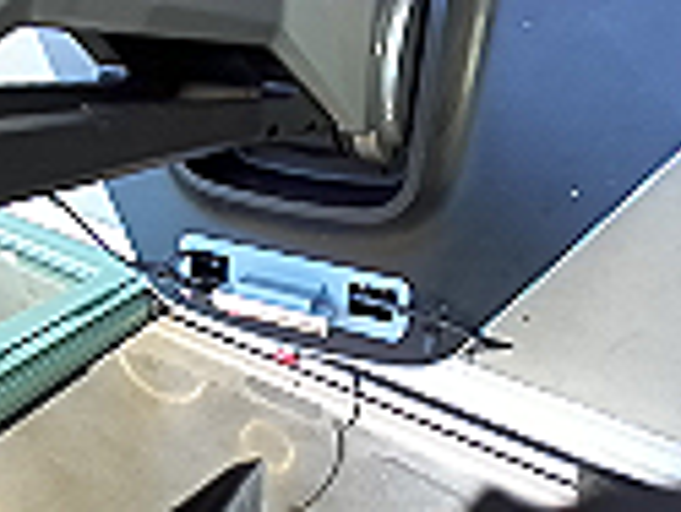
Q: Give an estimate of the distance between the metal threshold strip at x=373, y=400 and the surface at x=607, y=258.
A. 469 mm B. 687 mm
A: A
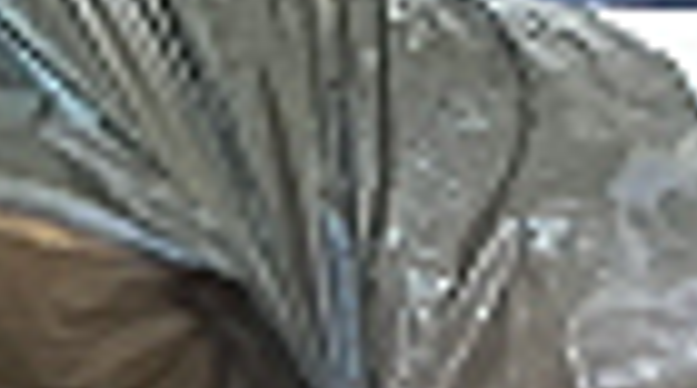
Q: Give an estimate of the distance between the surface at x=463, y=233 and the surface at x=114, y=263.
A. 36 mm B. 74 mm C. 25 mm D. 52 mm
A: D
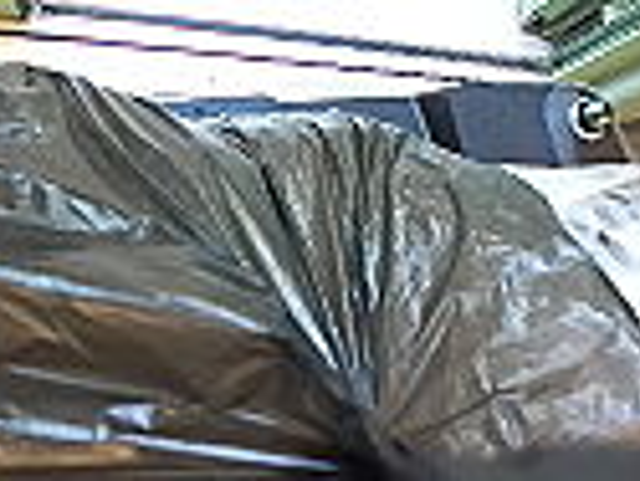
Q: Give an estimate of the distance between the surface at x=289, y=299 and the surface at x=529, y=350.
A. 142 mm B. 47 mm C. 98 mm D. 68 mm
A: D
